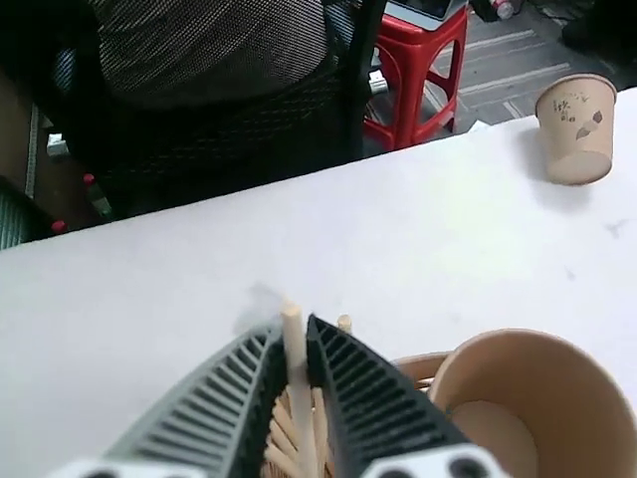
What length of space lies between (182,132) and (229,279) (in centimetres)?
25.1

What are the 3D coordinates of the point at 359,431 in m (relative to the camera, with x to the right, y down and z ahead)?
(0.008, 0.039, 0.092)

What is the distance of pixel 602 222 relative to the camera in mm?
397

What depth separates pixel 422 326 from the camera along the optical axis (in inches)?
14.32

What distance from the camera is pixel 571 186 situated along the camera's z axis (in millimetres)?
419

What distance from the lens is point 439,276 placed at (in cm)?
38.5

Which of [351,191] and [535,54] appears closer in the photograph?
[351,191]

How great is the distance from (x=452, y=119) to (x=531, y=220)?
3.923 ft

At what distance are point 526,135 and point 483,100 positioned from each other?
1.277 metres

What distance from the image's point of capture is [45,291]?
0.417m

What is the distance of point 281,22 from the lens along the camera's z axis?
50.9 centimetres

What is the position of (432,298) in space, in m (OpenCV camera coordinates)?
(0.095, 0.047, 0.376)

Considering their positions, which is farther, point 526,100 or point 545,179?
point 526,100

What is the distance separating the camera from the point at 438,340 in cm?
35.7

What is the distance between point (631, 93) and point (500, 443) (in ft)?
1.413

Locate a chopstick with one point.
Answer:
[291,317]

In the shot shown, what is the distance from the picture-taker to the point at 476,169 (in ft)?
1.444

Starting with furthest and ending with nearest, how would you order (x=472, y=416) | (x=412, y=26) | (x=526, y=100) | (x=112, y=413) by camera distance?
(x=526, y=100), (x=412, y=26), (x=112, y=413), (x=472, y=416)
